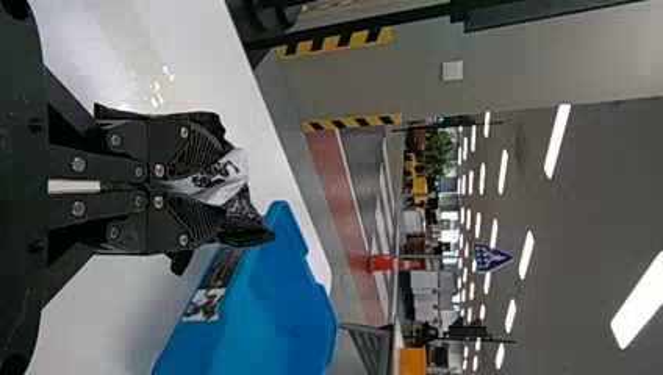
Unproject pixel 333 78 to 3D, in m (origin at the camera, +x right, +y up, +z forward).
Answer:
(0.014, 0.779, 2.447)

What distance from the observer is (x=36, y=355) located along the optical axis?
223mm

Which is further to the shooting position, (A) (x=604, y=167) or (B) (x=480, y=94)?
(A) (x=604, y=167)

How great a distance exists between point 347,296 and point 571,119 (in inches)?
138.53

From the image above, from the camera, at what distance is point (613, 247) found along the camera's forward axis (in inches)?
129.57

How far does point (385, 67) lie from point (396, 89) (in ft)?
0.582

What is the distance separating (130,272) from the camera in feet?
0.956

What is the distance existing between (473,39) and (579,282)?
331.0 cm

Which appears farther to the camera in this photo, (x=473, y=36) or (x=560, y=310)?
(x=560, y=310)

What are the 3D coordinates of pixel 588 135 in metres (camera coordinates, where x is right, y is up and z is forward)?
(2.901, 0.579, 3.785)

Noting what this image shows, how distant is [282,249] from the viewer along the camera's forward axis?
458 millimetres

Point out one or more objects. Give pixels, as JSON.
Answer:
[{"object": "white printed label", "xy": [232, 178]}]

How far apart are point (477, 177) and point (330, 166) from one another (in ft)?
16.587

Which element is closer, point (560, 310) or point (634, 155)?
point (634, 155)

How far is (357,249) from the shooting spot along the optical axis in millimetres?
4442

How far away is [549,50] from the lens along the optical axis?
205.8 centimetres

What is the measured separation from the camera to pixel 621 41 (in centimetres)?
196.3

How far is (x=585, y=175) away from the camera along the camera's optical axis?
3.822 metres
